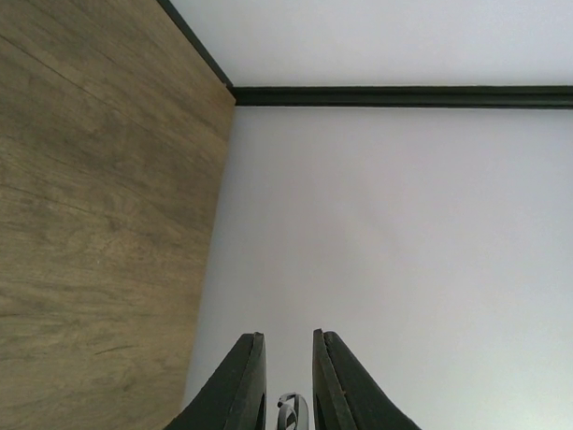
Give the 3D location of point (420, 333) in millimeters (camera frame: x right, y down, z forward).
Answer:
(223, 197, 606)

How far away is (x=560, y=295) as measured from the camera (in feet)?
1.848

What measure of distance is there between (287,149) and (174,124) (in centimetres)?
25.7

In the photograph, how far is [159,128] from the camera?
509mm

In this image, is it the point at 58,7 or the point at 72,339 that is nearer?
the point at 58,7

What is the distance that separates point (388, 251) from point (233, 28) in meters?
0.453

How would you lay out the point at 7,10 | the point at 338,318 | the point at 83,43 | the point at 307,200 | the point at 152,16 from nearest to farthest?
the point at 7,10
the point at 83,43
the point at 152,16
the point at 338,318
the point at 307,200

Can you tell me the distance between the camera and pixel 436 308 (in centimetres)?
60.8

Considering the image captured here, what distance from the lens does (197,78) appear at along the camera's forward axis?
59.1cm

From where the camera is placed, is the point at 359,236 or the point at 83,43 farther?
the point at 359,236

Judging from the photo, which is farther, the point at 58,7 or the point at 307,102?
the point at 307,102

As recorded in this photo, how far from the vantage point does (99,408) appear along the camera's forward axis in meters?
0.442

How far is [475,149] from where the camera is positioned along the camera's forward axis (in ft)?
2.109

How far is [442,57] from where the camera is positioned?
0.578 meters

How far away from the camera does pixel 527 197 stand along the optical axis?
0.604m

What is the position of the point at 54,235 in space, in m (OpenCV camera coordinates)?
(-0.233, 0.020, 0.365)

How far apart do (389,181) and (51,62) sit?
53.2 centimetres

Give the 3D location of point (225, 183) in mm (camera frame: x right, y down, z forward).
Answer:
(-124, -64, 751)

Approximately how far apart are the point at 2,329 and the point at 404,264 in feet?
1.823

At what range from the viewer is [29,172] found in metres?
0.334

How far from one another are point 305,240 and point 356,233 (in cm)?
9.6

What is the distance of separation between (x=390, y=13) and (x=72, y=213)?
1.562 feet

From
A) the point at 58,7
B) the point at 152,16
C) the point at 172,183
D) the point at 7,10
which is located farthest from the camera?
the point at 172,183
